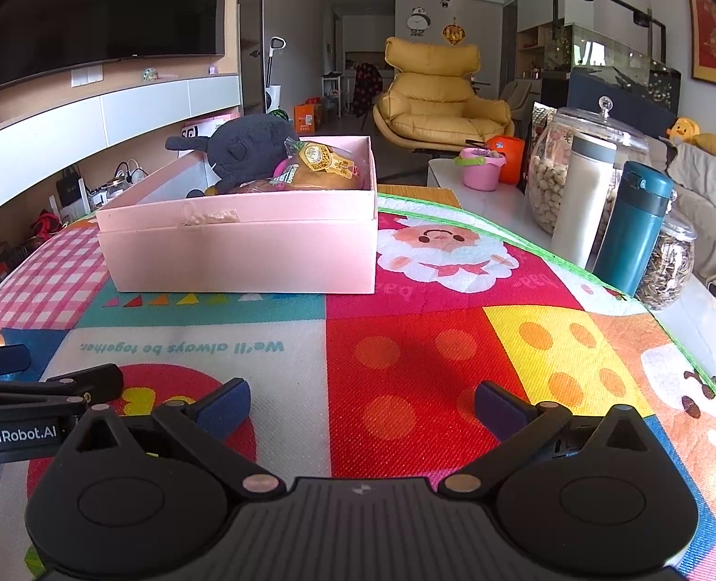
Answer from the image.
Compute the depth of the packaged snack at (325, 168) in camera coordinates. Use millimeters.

roughly 238 millimeters

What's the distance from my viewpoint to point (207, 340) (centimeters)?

roughly 18.3 centimeters

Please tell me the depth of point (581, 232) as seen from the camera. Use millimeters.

roughly 403 millimeters

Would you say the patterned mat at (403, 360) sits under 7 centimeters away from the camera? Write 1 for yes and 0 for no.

0

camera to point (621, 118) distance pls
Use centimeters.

roughly 145.1 centimeters

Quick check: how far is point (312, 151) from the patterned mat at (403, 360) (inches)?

roughly 6.6 inches

